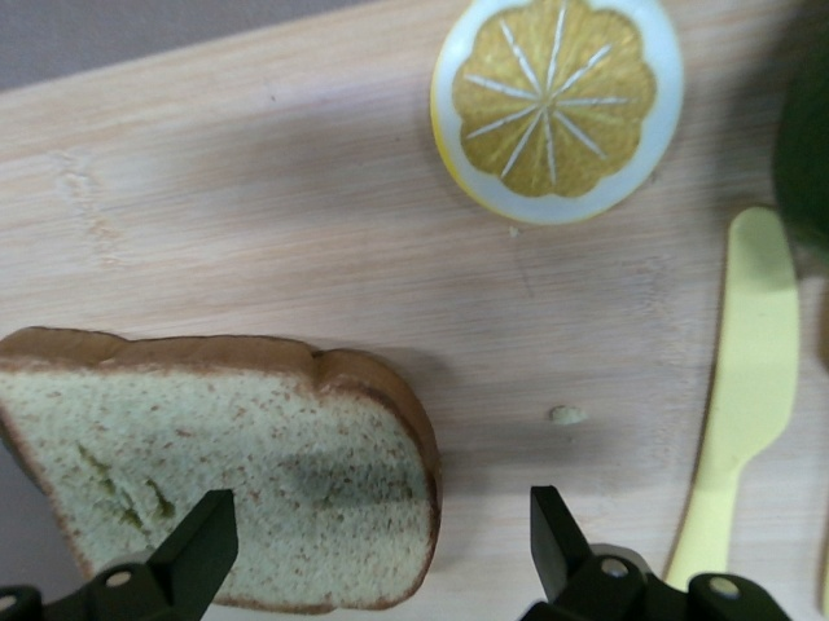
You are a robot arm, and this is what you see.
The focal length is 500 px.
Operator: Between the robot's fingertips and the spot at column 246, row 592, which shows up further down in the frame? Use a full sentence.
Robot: The spot at column 246, row 592 is further down in the frame.
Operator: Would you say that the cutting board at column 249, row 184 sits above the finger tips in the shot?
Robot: Yes.
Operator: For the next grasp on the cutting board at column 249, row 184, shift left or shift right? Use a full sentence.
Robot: Relative to the end effector, the cutting board at column 249, row 184 falls on the left.
